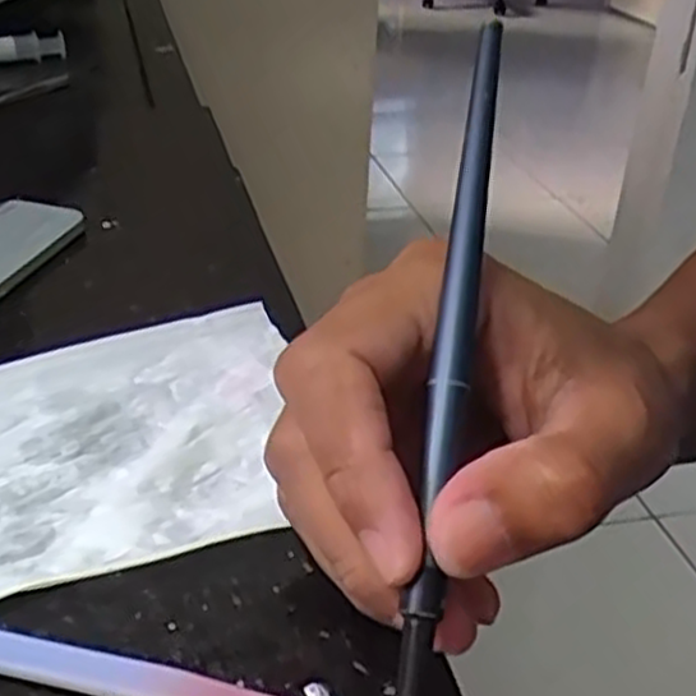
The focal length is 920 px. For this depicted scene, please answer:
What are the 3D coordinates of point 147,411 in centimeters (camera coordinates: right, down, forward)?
(-5.9, 1.9, 26.9)

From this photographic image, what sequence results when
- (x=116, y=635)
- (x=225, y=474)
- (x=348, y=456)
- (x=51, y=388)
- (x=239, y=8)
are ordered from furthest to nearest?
(x=239, y=8) > (x=51, y=388) > (x=225, y=474) > (x=116, y=635) > (x=348, y=456)

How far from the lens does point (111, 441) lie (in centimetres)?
25.8

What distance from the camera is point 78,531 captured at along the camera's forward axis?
224mm

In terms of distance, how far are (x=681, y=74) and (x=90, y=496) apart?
145.8 cm

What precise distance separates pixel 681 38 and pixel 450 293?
1.452 meters

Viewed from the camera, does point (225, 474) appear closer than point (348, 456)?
No

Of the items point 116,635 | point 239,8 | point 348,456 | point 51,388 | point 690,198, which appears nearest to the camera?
point 348,456

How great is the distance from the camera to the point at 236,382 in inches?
11.08

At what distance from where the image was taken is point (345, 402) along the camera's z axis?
17.6 centimetres

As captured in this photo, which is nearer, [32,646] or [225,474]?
[32,646]

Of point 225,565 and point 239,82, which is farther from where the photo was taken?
point 239,82

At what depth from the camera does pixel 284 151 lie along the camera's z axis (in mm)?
1348

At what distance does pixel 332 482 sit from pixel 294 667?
0.158ft

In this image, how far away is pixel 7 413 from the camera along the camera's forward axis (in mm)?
267

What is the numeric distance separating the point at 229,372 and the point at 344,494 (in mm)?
121

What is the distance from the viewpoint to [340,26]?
4.416 feet

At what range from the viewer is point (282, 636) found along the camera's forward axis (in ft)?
0.670

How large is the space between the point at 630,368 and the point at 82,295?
0.669 ft

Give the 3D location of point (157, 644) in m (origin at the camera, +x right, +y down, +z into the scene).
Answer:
(-0.042, 0.066, 0.201)

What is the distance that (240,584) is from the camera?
0.216 meters

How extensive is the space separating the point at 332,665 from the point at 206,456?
76mm

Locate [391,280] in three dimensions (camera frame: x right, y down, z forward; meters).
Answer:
(0.009, -0.014, 0.197)
